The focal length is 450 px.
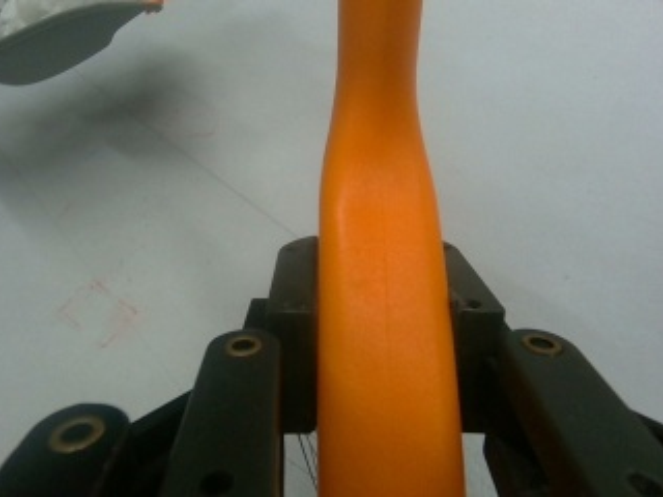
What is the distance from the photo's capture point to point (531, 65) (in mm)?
295

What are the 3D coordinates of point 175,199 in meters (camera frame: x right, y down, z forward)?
(-0.097, -0.030, 0.278)

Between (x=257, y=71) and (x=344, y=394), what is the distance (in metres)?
0.33

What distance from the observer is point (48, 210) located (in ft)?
0.96

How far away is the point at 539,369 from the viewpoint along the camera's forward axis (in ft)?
0.21

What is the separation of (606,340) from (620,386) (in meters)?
0.02

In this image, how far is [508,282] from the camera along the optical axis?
204 mm

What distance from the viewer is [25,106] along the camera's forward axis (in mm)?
384

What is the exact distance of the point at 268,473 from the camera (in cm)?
4.7

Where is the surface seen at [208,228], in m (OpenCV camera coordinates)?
(-0.071, -0.011, 0.258)

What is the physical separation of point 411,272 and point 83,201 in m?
0.28

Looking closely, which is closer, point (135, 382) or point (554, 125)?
point (135, 382)

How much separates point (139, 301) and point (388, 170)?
189 millimetres

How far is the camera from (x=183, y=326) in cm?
22.1

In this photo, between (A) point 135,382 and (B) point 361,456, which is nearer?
(B) point 361,456

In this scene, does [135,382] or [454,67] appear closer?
[135,382]

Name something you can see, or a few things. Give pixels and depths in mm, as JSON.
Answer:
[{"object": "dustpan", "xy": [32, 40], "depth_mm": 233}, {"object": "orange handle", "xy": [384, 257], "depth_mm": 82}]

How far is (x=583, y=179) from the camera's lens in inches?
9.14
